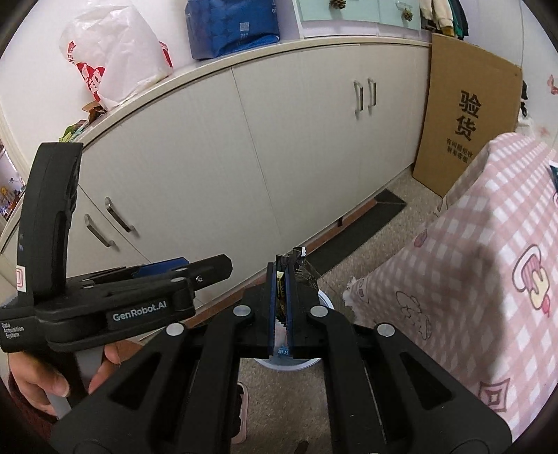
> depth from camera for point (408, 211)
(in millimetres)
Point (408, 211) appears at a camera distance of 930 millimeters.
> Check: point (423, 268) nearer than 80 millimeters to camera? Yes or no?
no
> How far away from the viewer does point (229, 134) sit, in millimetres?
Along the camera's viewing axis, point (229, 134) is 424 millimeters out.
> depth of point (300, 385) relative to point (222, 375), how much more
(in millimetres)
Point (300, 385) is farther from the camera than point (222, 375) by 515 millimeters.
> What's the z-distance of point (360, 106) from the camera, in millimetres?
The distance from the camera to point (360, 106) is 559 millimeters.
> Estimate how far point (426, 254) lies from point (229, 134) in the physical scene. (in millimetres)
A string stretched from point (229, 134) to point (426, 254) would measure 411 millimeters.
